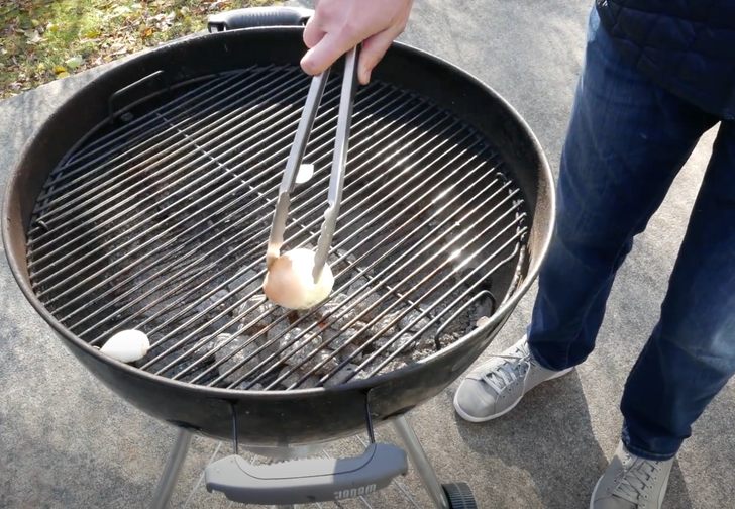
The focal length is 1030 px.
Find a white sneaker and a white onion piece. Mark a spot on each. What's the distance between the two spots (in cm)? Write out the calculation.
White sneaker: at (501, 384), depth ≈ 160.4 cm
White onion piece: at (297, 281), depth ≈ 114.5 cm
Gap in the image plane ≈ 33.5 cm
Depth gap = 160.4 - 114.5 = 45.9 cm
Total distance = sqrt(gap in the image plane^2 + depth gap^2) = sqrt(33.5^2 + 45.9^2) = 56.8 cm
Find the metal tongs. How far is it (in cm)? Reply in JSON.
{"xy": [300, 155], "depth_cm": 111.5}
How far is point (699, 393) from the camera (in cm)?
134.5
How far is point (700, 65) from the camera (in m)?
1.125
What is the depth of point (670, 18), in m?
1.125
